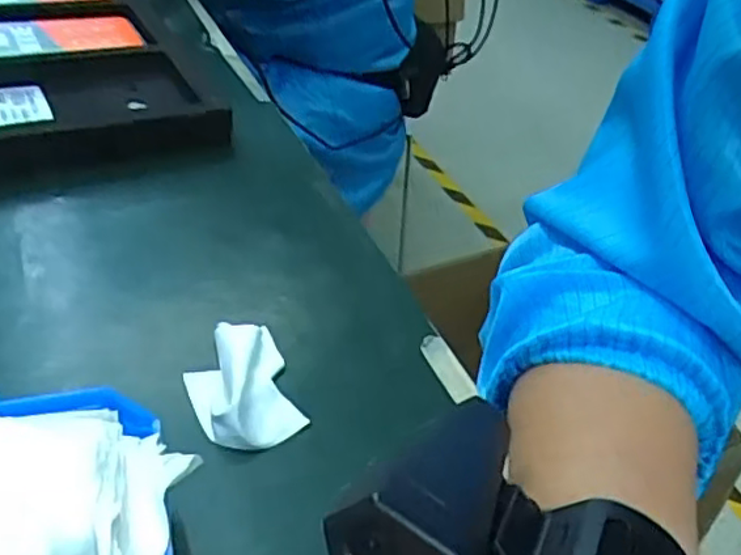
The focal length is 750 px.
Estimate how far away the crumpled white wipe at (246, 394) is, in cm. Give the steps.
Edge pixels: (220, 322), (273, 447)
Physical size: about 7.6 cm
Size in the image = sqrt((273 - 220)^2 + (447 - 322)^2) = 136 px
Distance = focal length * physical size / size in the image = 750 * 7.6 / 136 = 41.9 cm
